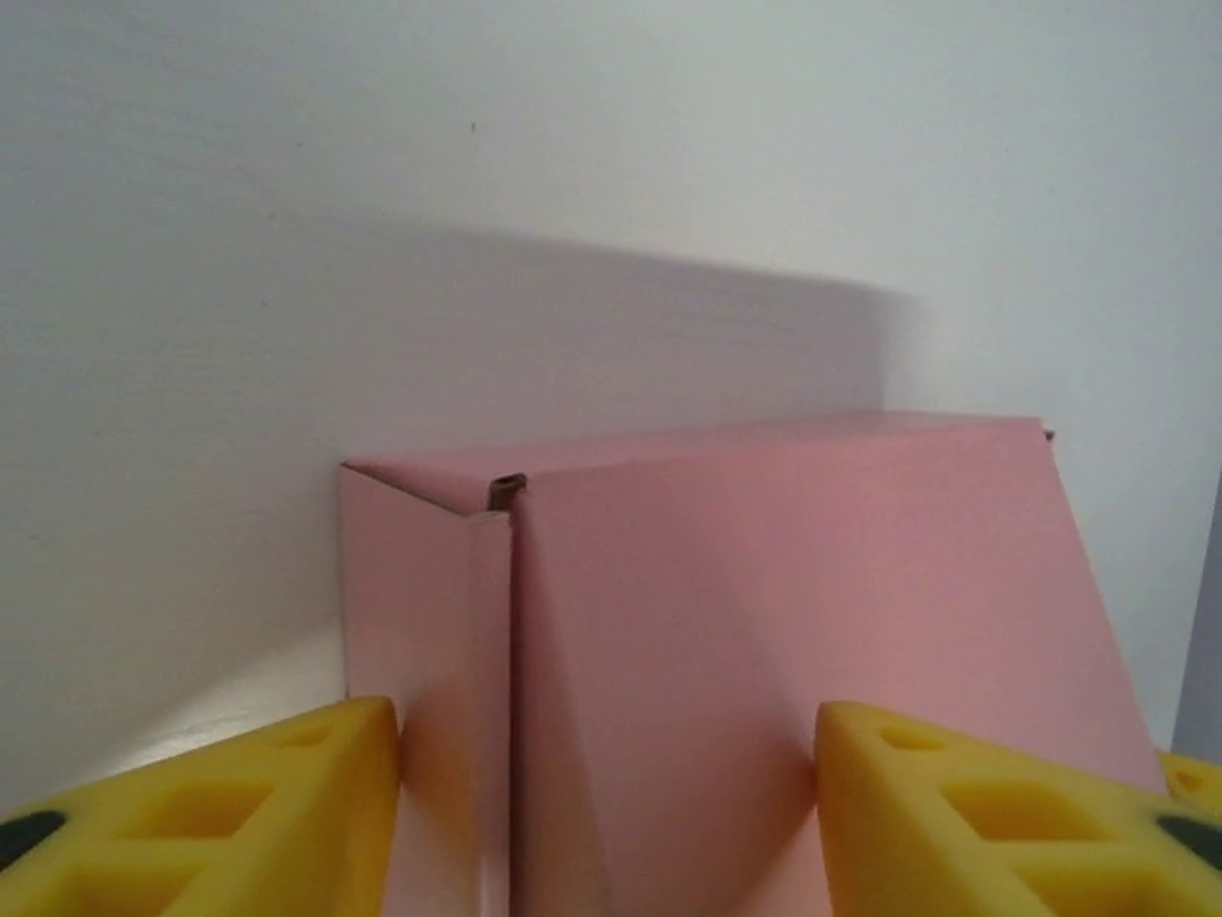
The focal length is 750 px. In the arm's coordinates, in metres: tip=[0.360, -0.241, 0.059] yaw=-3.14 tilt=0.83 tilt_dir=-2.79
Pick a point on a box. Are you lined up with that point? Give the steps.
Box: pixel (766, 593)
Where the gripper would land if it went straight down: (620, 736)
Error right in the image ~ 0.017 m
Error up in the image ~ 0.017 m
Image right, in the arm's axes = (cos(yaw), sin(yaw)) = (cos(-3.14), sin(-3.14)) = (-1.000, -0.002)
Image up, in the arm's axes = (-sin(yaw), cos(yaw)) = (0.002, -1.000)
Move = error right * image right + error up * image up = 0.017 * (-1.000, -0.002) + 0.017 * (0.002, -1.000) = (-0.017, -0.017) m
Target = tip + move = (0.360, -0.241) + (-0.017, -0.017) = (0.343, -0.258) m
Length of the move = sqrt((-0.017)**2 + (-0.017)**2) = 0.024 m
Lined up (within 0.02 m)? 0.024 >= 0.02, so no
